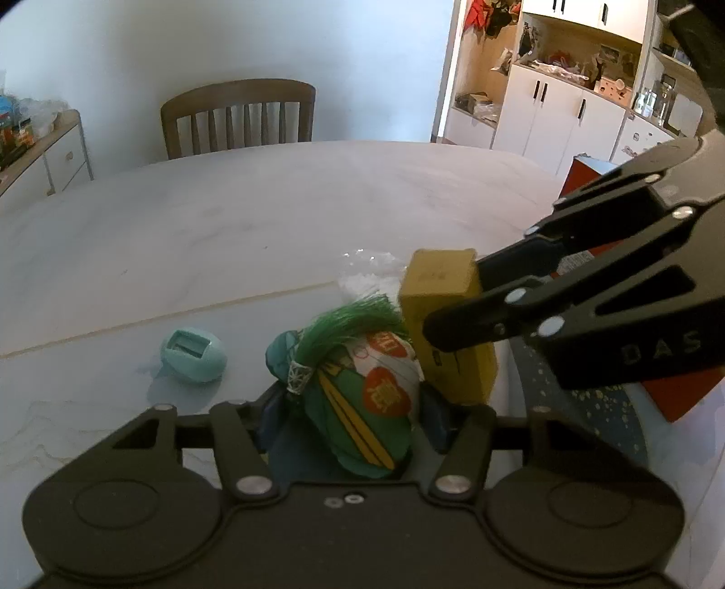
Let me know whether the green tassel at (354, 317) is farther from the camera than 3.3 inches. yes
Depth reading at the green pouch at (362, 407)? 5.2 inches or so.
what depth is the spot at (376, 468) at It's 5.1 inches away.
Find the distance between the spot at (311, 443) and the camera. Close to 6.0 inches.
Estimate how far from the lens the spot at (419, 307) is. 5.3 inches.
Give me the range from the camera to the spot at (346, 54). Roughly 35.0 inches.
